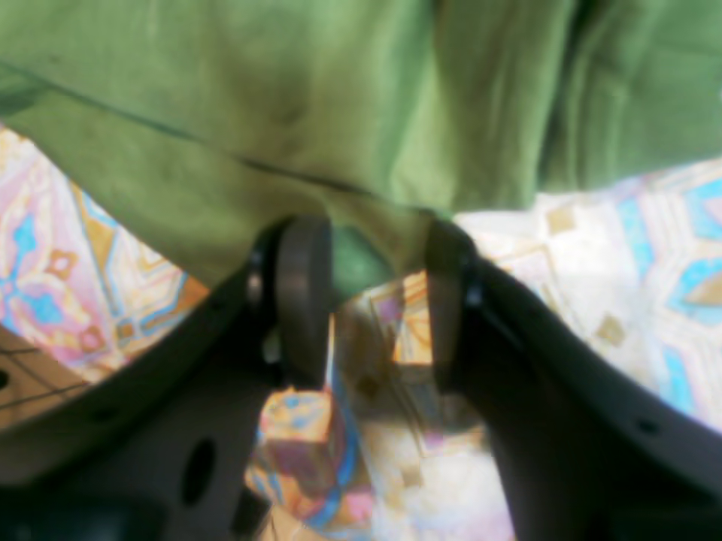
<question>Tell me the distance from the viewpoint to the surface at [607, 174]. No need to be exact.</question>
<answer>10 cm.</answer>
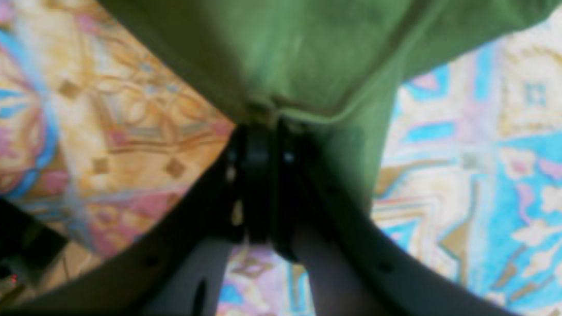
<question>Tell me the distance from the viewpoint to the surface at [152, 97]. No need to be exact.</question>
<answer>11 cm.</answer>
